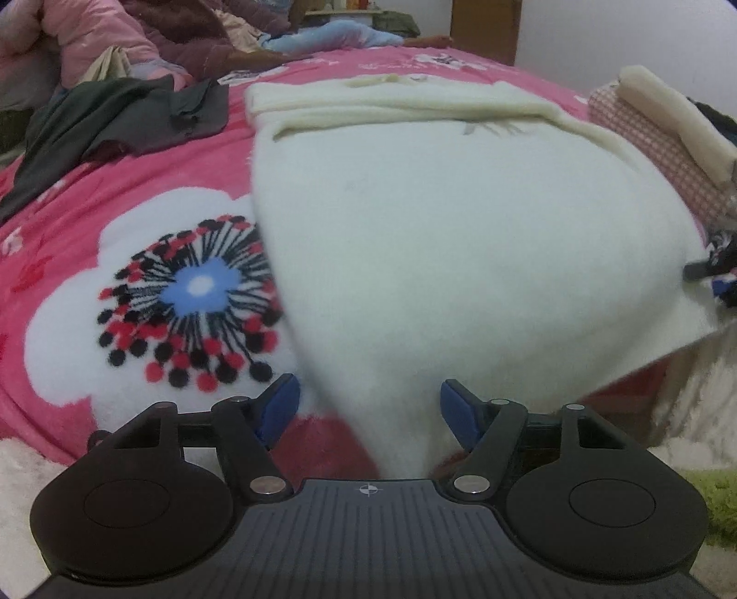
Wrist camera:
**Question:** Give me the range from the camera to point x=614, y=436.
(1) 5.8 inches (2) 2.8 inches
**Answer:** 2

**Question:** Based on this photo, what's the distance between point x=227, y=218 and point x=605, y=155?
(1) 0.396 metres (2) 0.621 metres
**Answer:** 1

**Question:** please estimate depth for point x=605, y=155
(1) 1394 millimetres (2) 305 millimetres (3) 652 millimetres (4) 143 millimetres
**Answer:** 2

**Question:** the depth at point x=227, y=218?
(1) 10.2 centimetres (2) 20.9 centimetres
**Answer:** 2

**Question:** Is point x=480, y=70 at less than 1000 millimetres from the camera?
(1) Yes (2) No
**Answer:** 1

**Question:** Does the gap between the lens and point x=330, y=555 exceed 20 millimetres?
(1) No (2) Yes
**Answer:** 2

